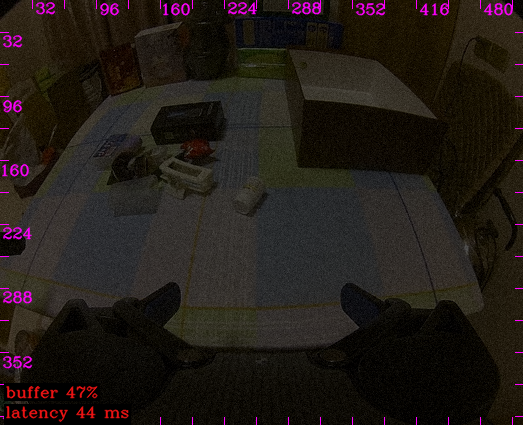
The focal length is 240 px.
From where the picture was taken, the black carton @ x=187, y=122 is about three hundred ninety-nine millimetres away.
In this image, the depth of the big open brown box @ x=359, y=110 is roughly two hundred eighty-six millimetres.
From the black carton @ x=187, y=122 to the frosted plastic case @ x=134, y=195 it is one hundred seventy-five millimetres.
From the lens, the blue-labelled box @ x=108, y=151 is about three hundred seventy-nine millimetres away.
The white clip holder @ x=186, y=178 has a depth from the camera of three hundred twenty-seven millimetres.
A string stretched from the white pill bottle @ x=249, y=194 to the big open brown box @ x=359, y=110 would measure one hundred ninety millimetres.
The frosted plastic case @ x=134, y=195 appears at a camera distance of three hundred eleven millimetres.
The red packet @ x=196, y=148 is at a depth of three hundred seventy-three millimetres.
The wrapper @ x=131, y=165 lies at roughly three hundred thirty-seven millimetres from the camera.
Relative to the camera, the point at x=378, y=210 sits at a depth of three hundred twenty-five millimetres.
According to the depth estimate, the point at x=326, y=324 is two hundred thirty-three millimetres from the camera.
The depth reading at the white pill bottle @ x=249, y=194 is three hundred ten millimetres.
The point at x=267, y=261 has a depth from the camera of two hundred eighty millimetres.
